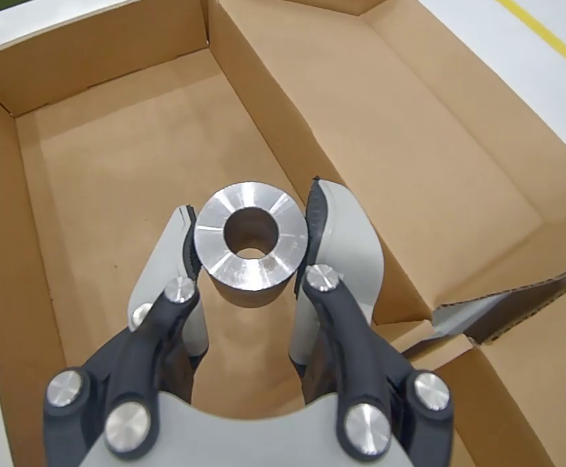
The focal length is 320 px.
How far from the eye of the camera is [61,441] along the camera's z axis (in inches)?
2.38

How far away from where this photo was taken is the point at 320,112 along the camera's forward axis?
0.713ft

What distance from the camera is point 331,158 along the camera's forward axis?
0.199 meters

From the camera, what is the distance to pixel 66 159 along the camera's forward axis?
260 mm

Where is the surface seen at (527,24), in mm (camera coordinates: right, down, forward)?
(1094, -924, 1347)

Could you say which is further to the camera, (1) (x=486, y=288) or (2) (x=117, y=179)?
(2) (x=117, y=179)

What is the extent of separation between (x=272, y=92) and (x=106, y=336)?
211mm

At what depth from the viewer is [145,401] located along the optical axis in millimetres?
62

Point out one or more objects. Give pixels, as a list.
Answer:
- silver metal ring (247,260)

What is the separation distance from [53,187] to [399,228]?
26.9 centimetres

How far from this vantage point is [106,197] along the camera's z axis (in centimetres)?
25.1

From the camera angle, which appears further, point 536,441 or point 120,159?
point 120,159

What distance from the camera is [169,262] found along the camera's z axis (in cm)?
9.9

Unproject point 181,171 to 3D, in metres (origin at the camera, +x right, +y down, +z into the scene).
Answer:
(-0.088, -0.051, 0.263)

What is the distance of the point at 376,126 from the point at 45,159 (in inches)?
10.97

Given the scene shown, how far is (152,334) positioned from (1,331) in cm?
14.9

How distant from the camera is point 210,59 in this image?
0.307m

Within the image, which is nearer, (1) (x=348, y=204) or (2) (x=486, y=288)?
(1) (x=348, y=204)
